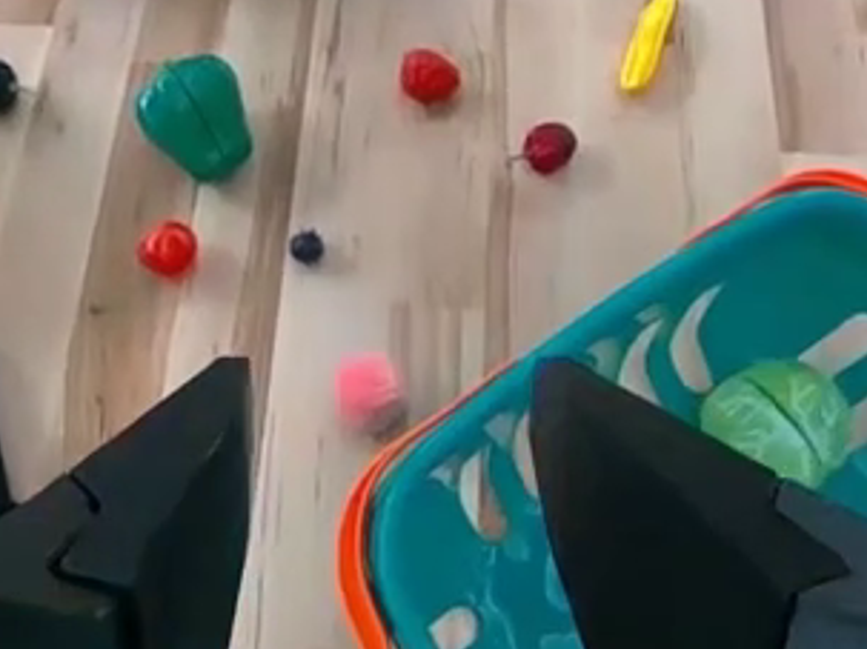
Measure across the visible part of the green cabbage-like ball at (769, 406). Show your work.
Real span ≈ 4.8 cm
Opposite edges: (725, 381), (846, 451)
Span in pixels = sqrt((846 - 725)^2 + (451 - 381)^2) = 140 px
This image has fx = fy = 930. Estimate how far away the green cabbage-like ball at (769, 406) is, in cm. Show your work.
Depth = focal length * real span / span in pixels = 930 * 4.8 / 140 = 31.9 cm
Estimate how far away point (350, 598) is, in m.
0.27
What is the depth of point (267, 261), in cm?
41.3
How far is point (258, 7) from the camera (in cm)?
47.1
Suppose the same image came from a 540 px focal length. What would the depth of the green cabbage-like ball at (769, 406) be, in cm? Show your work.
Depth = focal length * real span / span in pixels = 540 * 4.8 / 140 = 18.5 cm
